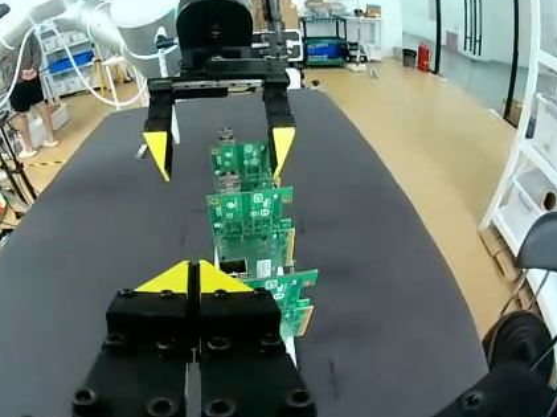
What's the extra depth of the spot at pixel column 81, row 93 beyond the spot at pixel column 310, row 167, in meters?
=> From the viewpoint, the spot at pixel column 81, row 93 is farther than the spot at pixel column 310, row 167 by approximately 2.97 m.
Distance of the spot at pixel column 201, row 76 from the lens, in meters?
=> The spot at pixel column 201, row 76 has a depth from the camera of 0.23 m.
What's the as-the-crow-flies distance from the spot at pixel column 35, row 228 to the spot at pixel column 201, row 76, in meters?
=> Taking depth into account, the spot at pixel column 35, row 228 and the spot at pixel column 201, row 76 are 0.41 m apart.
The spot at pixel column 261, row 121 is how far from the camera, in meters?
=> In this image, the depth of the spot at pixel column 261, row 121 is roughly 0.63 m.
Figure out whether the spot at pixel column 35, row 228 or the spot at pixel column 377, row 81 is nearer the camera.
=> Measured from the camera, the closer of the spot at pixel column 377, row 81 and the spot at pixel column 35, row 228 is the spot at pixel column 35, row 228.
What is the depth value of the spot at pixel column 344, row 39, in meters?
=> The distance from the camera to the spot at pixel column 344, row 39 is 3.53 m.
